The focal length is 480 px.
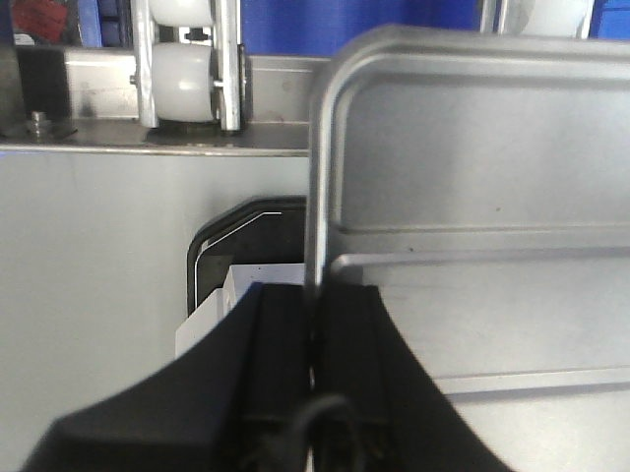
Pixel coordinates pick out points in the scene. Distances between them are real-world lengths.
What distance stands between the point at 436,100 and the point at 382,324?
0.053 metres

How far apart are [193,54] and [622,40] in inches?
6.01

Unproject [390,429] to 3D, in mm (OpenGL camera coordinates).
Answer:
(12, -30, -68)

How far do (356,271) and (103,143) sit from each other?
141 millimetres

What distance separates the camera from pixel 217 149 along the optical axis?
0.217 meters

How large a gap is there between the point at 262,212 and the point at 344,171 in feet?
2.299

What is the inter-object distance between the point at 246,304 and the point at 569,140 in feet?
0.296

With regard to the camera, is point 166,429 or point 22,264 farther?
point 22,264

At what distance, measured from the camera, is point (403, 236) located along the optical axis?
119mm

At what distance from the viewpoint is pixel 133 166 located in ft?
2.930

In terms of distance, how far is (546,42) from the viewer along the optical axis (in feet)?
0.384

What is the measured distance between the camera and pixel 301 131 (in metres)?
0.237

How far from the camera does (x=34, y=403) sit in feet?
3.274

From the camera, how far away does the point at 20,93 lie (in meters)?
0.217

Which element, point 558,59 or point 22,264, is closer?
point 558,59

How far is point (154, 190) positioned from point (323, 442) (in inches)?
35.13

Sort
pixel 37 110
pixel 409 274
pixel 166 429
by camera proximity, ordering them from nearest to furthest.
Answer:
pixel 166 429 → pixel 409 274 → pixel 37 110

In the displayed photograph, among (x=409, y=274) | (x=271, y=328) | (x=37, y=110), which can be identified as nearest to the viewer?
(x=271, y=328)

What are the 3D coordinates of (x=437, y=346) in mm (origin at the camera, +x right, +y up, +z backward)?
(37, -37, -135)

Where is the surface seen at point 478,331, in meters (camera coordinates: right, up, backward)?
(0.049, -0.033, -0.137)

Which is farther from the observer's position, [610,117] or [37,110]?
[37,110]

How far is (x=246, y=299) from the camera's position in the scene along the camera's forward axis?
11.1cm

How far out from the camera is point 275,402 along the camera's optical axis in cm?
7.9
